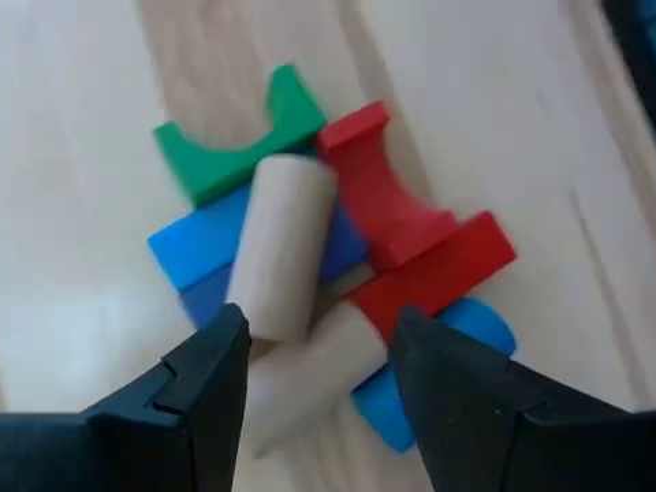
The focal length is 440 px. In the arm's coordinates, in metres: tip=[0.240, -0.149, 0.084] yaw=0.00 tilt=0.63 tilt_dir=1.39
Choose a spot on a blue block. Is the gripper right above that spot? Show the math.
Blue block: at (469, 315)
Where the gripper would land: (295, 337)
Offset right in the picture: about 0.070 m
Offset up in the picture: about 0.010 m
Picture right, in the arm's axes = (cos(yaw), sin(yaw)) = (cos(0.00), sin(0.00)) = (1.000, 0.000)
Picture up, in the arm's axes = (-sin(yaw), cos(yaw)) = (0.000, 1.000)
Move = offset right * picture right + offset up * picture up = 0.070 * (1.000, 0.000) + 0.010 * (0.000, 1.000) = (0.070, 0.010) m
Target = tip + move = (0.240, -0.149) + (0.070, 0.010) = (0.310, -0.139) m
Length of the move = sqrt(0.070^2 + 0.010^2) = 0.071 m
Lined up (within 0.02 m)? 0.071 >= 0.02, so no
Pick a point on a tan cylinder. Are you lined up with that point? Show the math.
Tan cylinder: at (275, 275)
Where the gripper would land: (295, 337)
Offset right in the picture: about -0.007 m
Offset up in the picture: about 0.020 m
Picture right, in the arm's axes = (cos(yaw), sin(yaw)) = (cos(0.00), sin(0.00)) = (1.000, 0.000)
Picture up, in the arm's axes = (-sin(yaw), cos(yaw)) = (0.000, 1.000)
Move = offset right * picture right + offset up * picture up = -0.007 * (1.000, 0.000) + 0.020 * (0.000, 1.000) = (-0.007, 0.020) m
Target = tip + move = (0.240, -0.149) + (-0.007, 0.020) = (0.233, -0.129) m
Length of the move = sqrt((-0.007)^2 + 0.020^2) = 0.021 m
Lined up (within 0.02 m)? 0.021 >= 0.02, so no
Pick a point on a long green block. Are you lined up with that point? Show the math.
Long green block: at (211, 170)
Where the gripper would land: (295, 337)
Offset right in the picture: about -0.029 m
Offset up in the picture: about 0.060 m
Picture right, in the arm's axes = (cos(yaw), sin(yaw)) = (cos(0.00), sin(0.00)) = (1.000, 0.000)
Picture up, in the arm's axes = (-sin(yaw), cos(yaw)) = (0.000, 1.000)
Move = offset right * picture right + offset up * picture up = -0.029 * (1.000, 0.000) + 0.060 * (0.000, 1.000) = (-0.029, 0.060) m
Target = tip + move = (0.240, -0.149) + (-0.029, 0.060) = (0.211, -0.089) m
Length of the move = sqrt((-0.029)^2 + 0.060^2) = 0.067 m
Lined up (within 0.02 m)? 0.067 >= 0.02, so no
